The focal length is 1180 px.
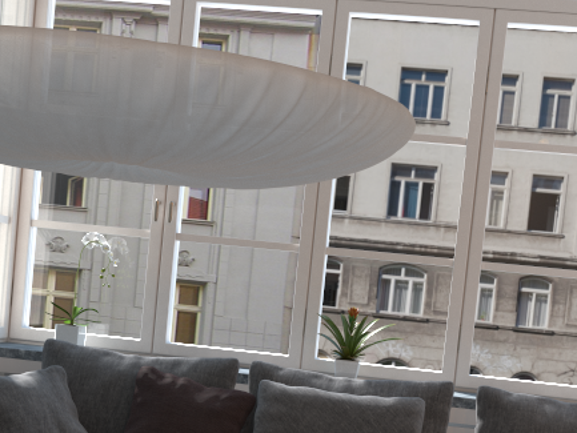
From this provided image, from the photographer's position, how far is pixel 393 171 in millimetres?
61345

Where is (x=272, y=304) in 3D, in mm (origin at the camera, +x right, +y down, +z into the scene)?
(-836, 4586, 61417)

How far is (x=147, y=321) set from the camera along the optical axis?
17.6 feet

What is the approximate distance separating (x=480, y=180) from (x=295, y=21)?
5825 centimetres

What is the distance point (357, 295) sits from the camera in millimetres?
61134

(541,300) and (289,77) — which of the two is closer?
(289,77)

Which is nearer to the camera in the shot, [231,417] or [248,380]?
[231,417]

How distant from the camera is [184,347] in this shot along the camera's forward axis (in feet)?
17.5

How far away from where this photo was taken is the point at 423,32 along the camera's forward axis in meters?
61.5

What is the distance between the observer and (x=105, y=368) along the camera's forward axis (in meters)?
4.73

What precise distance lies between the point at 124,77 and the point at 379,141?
0.70m

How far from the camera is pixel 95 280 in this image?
64176 mm

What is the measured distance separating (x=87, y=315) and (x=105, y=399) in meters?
60.4

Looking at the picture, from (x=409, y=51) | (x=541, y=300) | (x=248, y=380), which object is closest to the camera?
(x=248, y=380)

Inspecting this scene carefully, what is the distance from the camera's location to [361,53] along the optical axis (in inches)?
2460

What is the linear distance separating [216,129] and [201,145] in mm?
83

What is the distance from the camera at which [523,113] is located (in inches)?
2335

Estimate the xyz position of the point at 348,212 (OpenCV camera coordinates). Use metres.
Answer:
(3.12, -0.17, 61.89)

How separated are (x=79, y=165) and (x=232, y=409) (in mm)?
1677

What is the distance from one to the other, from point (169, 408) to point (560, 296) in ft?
179

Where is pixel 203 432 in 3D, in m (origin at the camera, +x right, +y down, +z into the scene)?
(-0.33, 0.82, 4.43)

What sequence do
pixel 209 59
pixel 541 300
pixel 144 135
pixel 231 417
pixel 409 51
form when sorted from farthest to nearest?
pixel 409 51, pixel 541 300, pixel 231 417, pixel 144 135, pixel 209 59

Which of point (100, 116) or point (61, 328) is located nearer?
point (100, 116)
